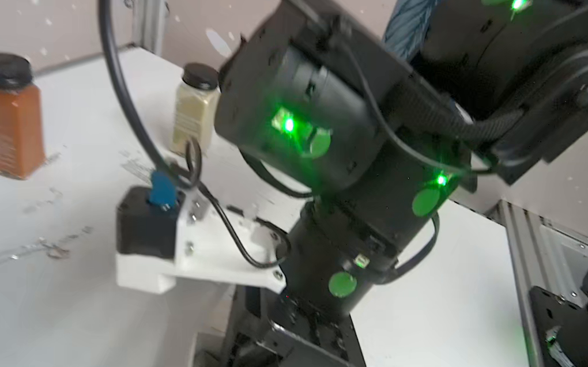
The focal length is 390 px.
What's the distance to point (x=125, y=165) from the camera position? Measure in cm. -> 46.1 cm
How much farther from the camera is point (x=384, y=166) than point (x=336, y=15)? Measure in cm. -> 3.6 cm
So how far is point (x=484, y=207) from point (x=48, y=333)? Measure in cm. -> 69.0 cm
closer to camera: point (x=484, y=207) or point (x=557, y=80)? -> point (x=557, y=80)
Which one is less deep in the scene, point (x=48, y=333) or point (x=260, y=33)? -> point (x=260, y=33)
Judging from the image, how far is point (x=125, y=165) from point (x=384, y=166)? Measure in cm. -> 36.7 cm
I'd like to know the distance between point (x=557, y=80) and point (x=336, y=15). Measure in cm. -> 8.7 cm
